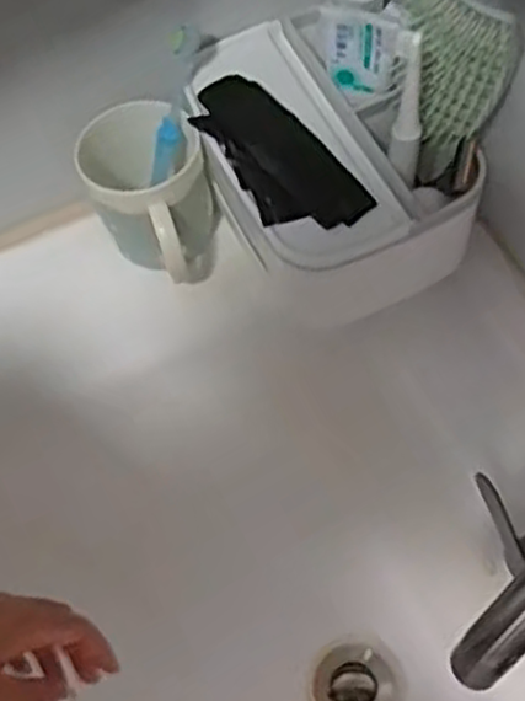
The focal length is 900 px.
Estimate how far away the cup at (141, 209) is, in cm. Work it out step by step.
Endpoints: (114, 106), (197, 282)
True size ≈ 14.0 cm
Size in the image = √((197 − 114)² + (282 − 106)²) = 195 px
Distance = focal length × true size ÷ size in the image = 900 × 14.0 ÷ 195 = 64.6 cm
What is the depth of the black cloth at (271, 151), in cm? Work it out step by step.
Endpoints: (215, 80), (352, 225)
True size ≈ 13.2 cm
Size in the image = √((352 − 215)² + (225 − 80)²) = 199 px
Distance = focal length × true size ÷ size in the image = 900 × 13.2 ÷ 199 = 59.7 cm
